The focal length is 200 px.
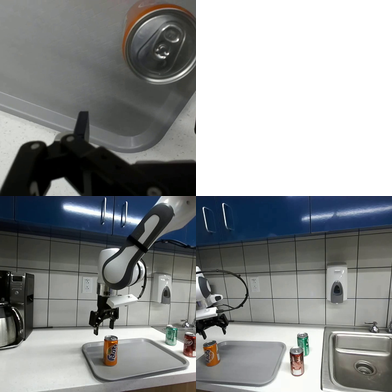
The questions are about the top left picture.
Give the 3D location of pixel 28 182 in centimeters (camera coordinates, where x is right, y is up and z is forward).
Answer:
(-2.8, -3.4, 8.2)

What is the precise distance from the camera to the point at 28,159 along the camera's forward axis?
9.7 cm

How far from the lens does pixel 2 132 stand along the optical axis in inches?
13.55

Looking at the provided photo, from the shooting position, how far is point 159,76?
0.148 m

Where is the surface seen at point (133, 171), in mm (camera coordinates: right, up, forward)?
(14, -30, 80)

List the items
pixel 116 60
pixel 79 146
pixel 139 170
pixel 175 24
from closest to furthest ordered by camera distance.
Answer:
pixel 139 170, pixel 79 146, pixel 175 24, pixel 116 60

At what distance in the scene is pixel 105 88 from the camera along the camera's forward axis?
0.904ft

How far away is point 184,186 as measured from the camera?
78 millimetres

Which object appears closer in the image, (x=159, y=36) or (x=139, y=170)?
(x=139, y=170)

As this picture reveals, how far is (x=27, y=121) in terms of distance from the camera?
12.80 inches

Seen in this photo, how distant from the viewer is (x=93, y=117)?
11.94 inches

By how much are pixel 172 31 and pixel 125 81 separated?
0.138 m

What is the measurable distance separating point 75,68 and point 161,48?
0.490ft

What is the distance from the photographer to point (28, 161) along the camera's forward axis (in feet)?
0.314

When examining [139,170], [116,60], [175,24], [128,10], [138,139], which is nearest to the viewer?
[139,170]

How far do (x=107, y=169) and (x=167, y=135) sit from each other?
9.59 inches

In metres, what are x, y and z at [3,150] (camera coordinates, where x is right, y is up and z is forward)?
(-0.169, -0.094, 0.364)

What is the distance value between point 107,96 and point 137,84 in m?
0.044

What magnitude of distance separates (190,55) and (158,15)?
0.036 m

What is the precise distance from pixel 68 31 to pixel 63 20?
0.013 m

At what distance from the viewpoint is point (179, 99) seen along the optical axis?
0.251 meters

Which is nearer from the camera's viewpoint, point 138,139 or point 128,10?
point 128,10

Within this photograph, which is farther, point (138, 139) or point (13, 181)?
point (138, 139)
